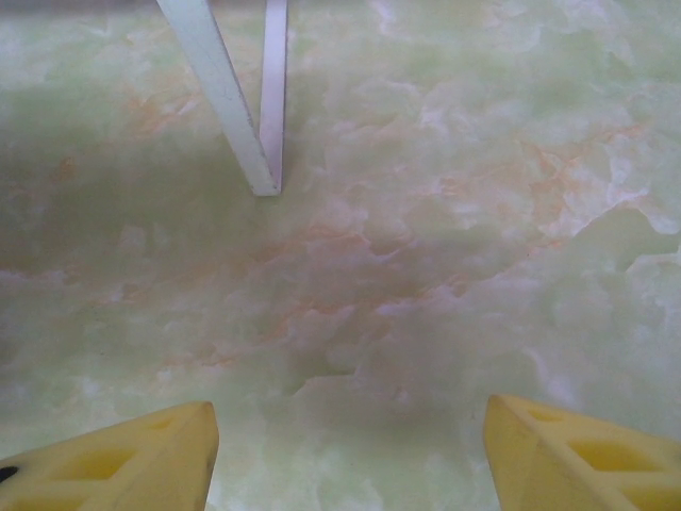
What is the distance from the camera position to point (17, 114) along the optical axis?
0.219 m

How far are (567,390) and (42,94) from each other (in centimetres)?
29.9

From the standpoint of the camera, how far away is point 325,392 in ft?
0.556

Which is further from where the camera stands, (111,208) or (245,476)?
(111,208)

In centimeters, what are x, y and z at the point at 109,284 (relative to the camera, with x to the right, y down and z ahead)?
(-10.6, 1.3, 18.7)

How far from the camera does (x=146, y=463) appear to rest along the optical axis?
0.211ft

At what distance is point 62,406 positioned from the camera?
0.557 feet

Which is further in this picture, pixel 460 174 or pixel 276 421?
pixel 460 174

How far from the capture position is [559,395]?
0.167 m

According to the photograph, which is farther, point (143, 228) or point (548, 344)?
point (143, 228)

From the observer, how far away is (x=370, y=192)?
0.654 feet

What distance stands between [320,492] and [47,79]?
0.833 ft

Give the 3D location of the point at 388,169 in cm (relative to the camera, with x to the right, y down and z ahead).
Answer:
(2.2, -4.2, 20.3)

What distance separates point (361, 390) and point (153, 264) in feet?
0.358

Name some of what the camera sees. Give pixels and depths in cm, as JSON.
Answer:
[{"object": "shelf leg", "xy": [229, 96], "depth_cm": 13.1}]

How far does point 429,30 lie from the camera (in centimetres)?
23.2

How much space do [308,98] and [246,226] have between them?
78 mm

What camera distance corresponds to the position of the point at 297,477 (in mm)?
159
